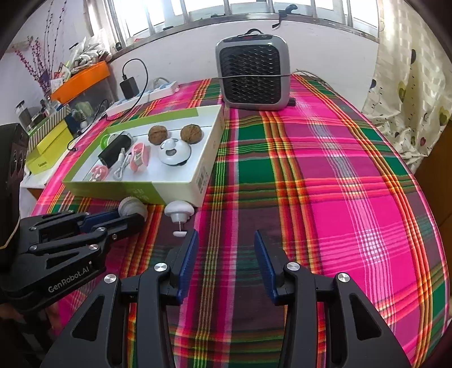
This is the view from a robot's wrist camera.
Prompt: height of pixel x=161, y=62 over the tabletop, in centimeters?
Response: About 9.3 centimeters.

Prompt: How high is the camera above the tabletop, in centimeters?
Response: About 13.0 centimeters.

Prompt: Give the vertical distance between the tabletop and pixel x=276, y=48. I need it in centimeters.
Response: About 11.0 centimeters.

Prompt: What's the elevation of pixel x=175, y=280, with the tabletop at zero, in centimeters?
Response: About 5.2 centimeters.

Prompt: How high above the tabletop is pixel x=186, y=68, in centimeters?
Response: About 4.6 centimeters.

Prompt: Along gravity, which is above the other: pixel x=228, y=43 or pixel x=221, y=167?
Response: Pixel x=228, y=43.

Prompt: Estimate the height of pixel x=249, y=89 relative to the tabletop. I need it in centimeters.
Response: About 4.3 centimeters.

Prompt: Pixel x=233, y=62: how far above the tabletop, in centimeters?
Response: About 8.8 centimeters.

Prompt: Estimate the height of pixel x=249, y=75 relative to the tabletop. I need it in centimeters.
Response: About 6.7 centimeters.

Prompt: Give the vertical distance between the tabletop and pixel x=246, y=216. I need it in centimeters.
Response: About 0.0 centimeters.

